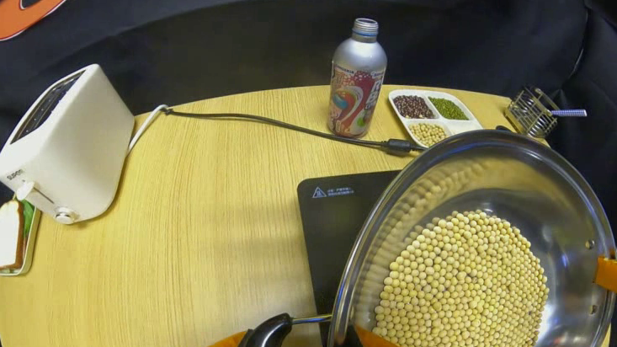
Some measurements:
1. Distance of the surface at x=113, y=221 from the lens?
235mm
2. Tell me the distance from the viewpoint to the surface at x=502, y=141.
155mm
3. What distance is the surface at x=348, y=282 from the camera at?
113mm
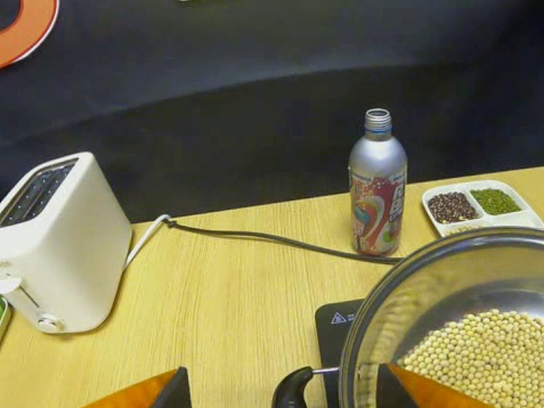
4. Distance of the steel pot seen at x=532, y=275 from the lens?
248mm
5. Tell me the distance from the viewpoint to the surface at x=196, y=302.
369mm
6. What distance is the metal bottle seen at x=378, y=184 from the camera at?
326mm
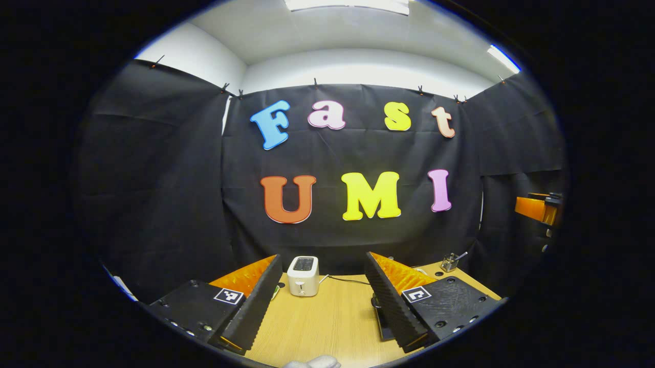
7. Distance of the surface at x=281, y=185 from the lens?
718mm
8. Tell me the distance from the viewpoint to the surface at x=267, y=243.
705mm
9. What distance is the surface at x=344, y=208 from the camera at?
702mm
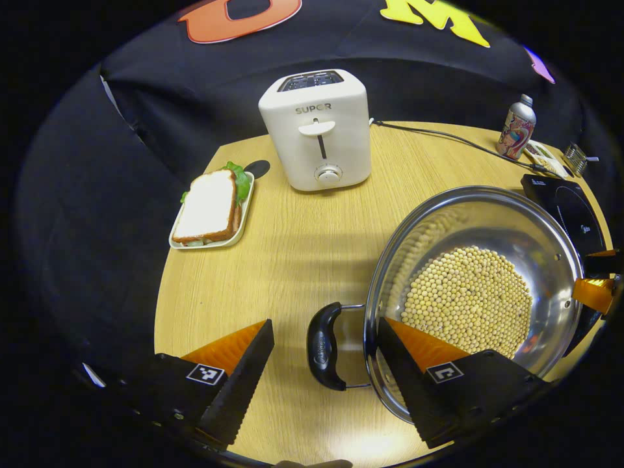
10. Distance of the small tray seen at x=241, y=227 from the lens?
266mm
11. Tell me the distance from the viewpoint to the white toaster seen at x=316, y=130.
193mm
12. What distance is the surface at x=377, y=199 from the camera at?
269mm
